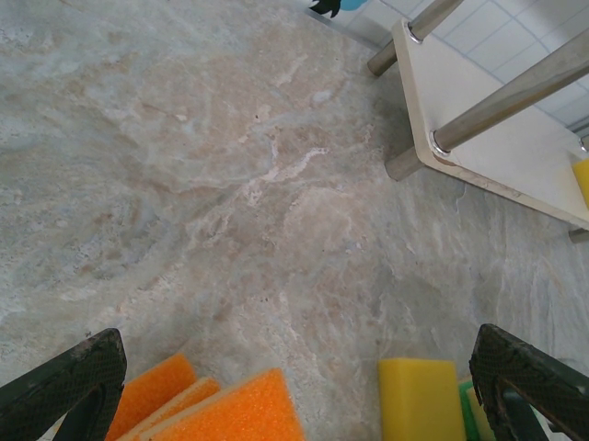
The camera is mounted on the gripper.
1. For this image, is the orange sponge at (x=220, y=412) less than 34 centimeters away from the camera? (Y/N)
Y
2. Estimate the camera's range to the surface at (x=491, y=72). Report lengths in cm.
Around 60.9 centimeters
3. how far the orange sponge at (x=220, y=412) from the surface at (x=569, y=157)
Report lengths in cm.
Around 67.0 centimeters
